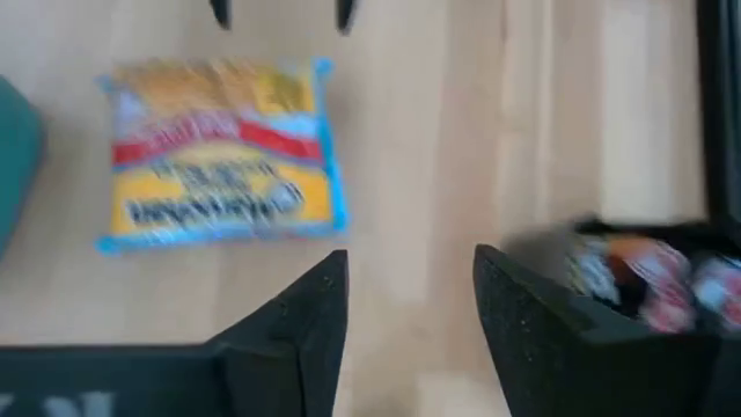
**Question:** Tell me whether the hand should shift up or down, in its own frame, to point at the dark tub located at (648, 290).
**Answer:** Down.

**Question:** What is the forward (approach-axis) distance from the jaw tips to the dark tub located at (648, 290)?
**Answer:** Approx. 5.7 cm.

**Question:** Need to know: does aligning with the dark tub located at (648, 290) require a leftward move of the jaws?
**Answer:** Nope.

